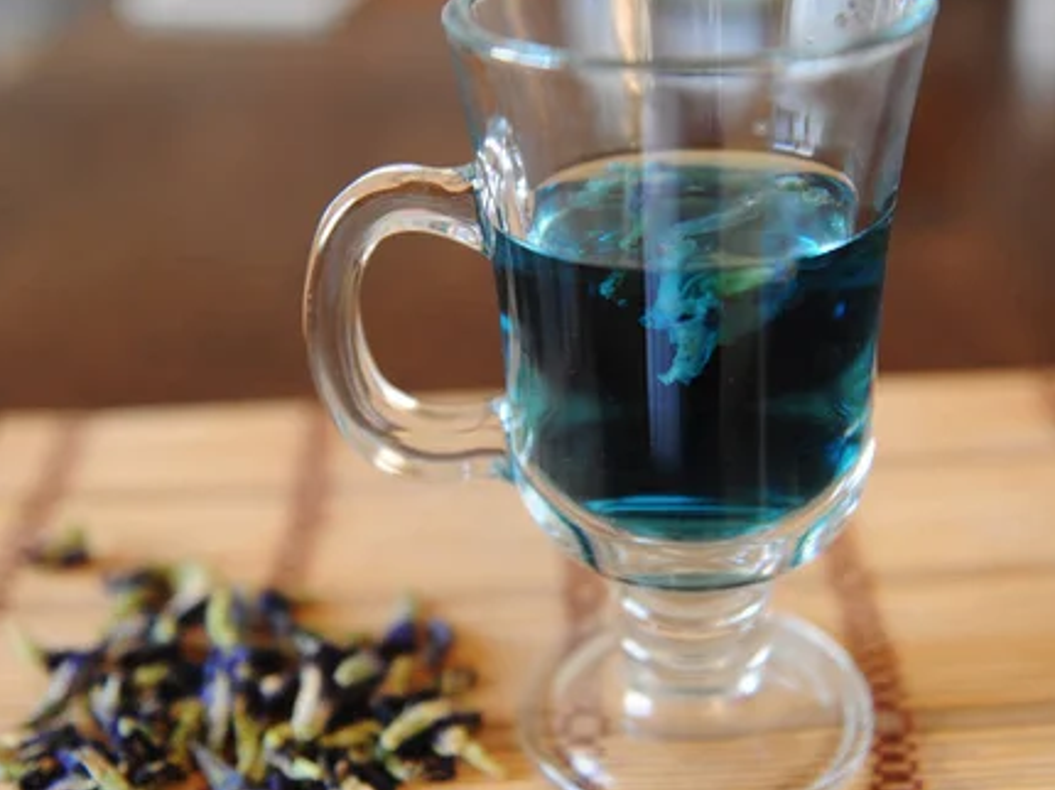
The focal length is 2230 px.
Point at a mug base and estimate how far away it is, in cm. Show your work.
Pixel: (702, 737)
Edge pixels: (523, 744), (872, 729)
Size in pixels = √((872 - 523)² + (744 - 729)²) = 349 px
Real size ≈ 6.3 cm
Distance from the camera = focal length × real size / size in pixels = 2230 × 6.3 / 349 = 40.3 cm
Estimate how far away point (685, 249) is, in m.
0.356
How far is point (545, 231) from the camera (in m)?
0.368
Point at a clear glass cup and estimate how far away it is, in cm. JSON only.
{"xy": [666, 337], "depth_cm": 35.9}
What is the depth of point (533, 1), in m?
0.379
